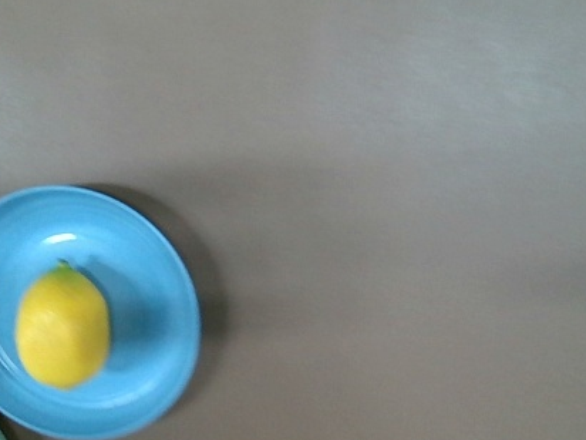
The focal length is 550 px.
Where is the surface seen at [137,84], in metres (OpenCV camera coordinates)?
(-0.111, -0.096, 0.396)

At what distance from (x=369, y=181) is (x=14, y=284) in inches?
11.00

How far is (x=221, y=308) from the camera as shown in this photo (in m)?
0.417

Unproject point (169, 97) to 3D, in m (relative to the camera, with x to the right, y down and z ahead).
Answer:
(-0.088, -0.087, 0.396)

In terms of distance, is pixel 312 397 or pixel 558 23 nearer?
pixel 558 23

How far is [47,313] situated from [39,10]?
214 mm

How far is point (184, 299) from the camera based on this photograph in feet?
1.306

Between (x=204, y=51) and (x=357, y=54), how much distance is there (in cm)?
10.6

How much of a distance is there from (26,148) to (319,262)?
234mm

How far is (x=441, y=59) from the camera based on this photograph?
15.03 inches

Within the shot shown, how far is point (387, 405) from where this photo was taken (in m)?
0.420

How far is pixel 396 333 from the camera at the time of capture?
411 millimetres

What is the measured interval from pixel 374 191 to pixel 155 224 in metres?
0.163

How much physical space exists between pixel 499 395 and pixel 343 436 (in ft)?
0.407

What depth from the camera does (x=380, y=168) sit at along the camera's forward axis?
0.395 meters

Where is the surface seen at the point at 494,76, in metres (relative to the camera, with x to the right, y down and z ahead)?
(0.136, -0.096, 0.381)

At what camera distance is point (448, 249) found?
400 millimetres

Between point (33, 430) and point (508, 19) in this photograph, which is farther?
point (33, 430)

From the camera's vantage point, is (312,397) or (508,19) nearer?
(508,19)

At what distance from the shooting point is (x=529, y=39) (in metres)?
0.377

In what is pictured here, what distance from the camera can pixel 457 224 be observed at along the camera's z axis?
39.7 centimetres
